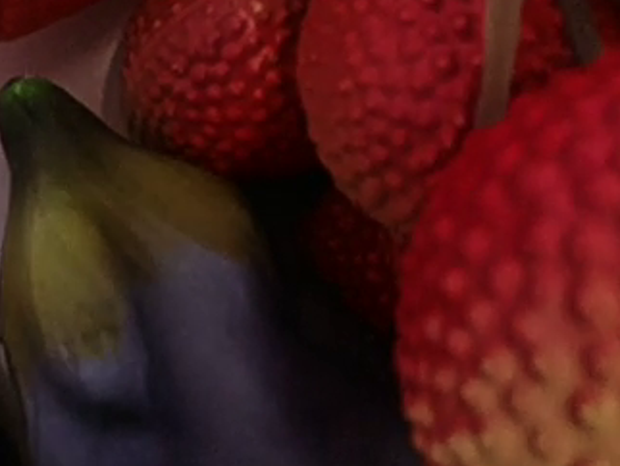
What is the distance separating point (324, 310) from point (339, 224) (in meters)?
0.01

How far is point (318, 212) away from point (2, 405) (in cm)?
7.2

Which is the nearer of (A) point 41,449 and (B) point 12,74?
(A) point 41,449

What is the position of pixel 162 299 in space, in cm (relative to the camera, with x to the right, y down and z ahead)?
(-1.4, 0.6, 6.1)

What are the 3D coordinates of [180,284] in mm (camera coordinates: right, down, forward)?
(-13, 5, 62)

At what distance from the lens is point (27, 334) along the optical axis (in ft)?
0.20

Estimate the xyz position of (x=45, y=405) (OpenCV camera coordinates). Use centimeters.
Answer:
(-2.7, 1.7, 6.1)

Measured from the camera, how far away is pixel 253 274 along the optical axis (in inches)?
2.54

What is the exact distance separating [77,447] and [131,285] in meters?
0.02

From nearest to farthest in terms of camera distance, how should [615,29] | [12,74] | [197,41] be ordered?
[615,29], [197,41], [12,74]

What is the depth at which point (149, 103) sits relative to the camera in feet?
0.26

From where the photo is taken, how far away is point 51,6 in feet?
0.23

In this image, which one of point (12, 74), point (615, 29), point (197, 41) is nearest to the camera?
point (615, 29)

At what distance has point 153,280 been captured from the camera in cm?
6.2

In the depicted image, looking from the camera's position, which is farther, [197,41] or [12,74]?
[12,74]

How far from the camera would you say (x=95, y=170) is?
65 mm

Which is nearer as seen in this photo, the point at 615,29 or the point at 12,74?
the point at 615,29

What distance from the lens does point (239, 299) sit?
0.06 m

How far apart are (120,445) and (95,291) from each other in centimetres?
1.5

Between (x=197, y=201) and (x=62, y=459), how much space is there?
0.03 m

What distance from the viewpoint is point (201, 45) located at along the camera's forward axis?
0.239ft

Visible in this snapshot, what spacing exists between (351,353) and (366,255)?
0.01m

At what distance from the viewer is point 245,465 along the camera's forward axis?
59 millimetres
